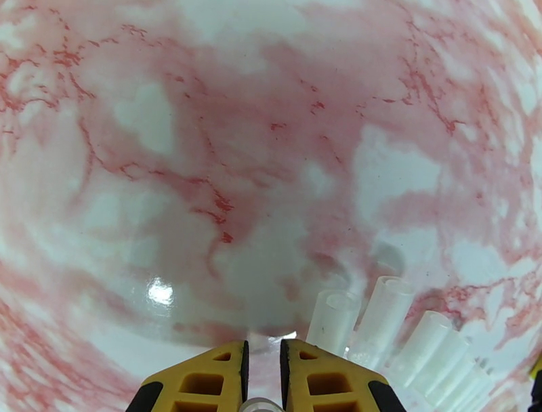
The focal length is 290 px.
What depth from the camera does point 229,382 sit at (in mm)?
64

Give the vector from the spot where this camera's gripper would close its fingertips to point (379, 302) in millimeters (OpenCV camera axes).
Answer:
(40, -14, 7)

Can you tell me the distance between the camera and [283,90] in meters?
0.075

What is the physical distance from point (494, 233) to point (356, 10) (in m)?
0.111

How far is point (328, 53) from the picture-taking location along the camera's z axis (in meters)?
0.073

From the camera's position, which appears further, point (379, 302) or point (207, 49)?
point (379, 302)

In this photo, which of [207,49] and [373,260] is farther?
[373,260]

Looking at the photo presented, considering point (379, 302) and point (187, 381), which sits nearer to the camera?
point (187, 381)

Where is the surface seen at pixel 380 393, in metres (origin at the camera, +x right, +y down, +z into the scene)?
(0.028, 0.045, 0.054)

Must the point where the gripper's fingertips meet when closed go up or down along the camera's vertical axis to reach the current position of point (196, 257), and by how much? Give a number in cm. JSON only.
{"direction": "up", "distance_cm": 3.4}

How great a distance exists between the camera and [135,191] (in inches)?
3.06

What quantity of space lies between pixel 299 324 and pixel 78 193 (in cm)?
8.6

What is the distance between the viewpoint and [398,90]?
0.257 feet

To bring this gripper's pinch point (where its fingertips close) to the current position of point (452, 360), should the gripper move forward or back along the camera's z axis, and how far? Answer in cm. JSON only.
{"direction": "forward", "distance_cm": 3.0}

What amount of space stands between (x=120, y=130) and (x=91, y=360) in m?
0.095

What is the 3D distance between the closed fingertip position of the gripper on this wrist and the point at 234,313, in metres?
0.019

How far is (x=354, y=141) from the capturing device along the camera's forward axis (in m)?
0.081

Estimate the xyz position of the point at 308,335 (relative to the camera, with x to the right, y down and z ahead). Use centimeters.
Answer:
(1.6, 4.5, 9.7)

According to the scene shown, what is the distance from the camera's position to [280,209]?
0.276ft

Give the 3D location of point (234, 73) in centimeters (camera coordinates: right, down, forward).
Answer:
(-0.9, -3.7, 7.2)

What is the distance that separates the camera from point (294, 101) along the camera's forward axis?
76 mm

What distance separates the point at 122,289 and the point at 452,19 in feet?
0.518

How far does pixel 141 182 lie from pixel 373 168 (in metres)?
0.070

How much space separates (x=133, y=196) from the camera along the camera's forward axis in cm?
7.8

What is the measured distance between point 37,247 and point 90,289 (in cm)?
2.6
